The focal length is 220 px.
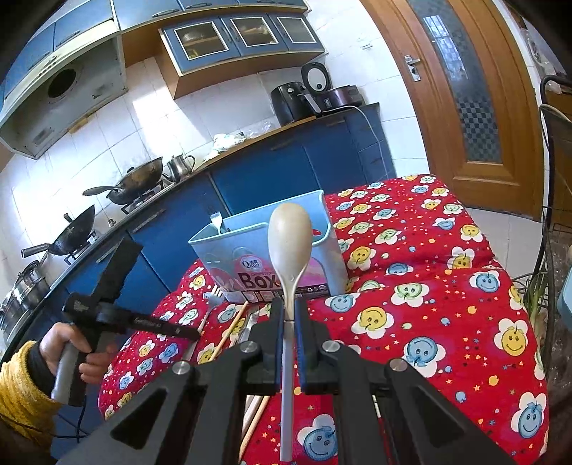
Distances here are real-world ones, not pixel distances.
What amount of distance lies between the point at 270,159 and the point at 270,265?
774mm

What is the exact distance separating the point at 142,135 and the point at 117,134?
0.536ft

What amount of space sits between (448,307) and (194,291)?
0.422 metres

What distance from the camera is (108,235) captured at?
599 millimetres

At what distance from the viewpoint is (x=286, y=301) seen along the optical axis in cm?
12.1

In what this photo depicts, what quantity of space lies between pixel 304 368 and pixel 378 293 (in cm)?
17.1

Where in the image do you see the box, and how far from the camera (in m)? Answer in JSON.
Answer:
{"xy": [250, 243], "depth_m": 0.242}

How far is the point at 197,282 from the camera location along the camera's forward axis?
1.397 feet

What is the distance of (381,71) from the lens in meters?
1.081

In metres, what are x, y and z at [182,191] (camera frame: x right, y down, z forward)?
(-0.386, -0.160, 0.755)

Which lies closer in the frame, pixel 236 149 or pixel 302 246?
pixel 302 246

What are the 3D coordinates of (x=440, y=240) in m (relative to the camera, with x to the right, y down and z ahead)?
(0.199, 0.006, 0.233)

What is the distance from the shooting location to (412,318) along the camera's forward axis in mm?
166

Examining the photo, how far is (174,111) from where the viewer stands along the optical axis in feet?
3.550

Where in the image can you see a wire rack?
[552,222]

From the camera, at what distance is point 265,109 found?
1398 millimetres

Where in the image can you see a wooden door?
(462, 92)

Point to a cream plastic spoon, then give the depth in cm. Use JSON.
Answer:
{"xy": [290, 243], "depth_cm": 12.8}

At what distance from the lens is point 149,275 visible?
2.347 feet

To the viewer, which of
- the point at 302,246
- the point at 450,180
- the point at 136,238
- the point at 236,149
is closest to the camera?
the point at 302,246

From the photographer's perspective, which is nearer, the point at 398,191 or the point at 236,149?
the point at 398,191
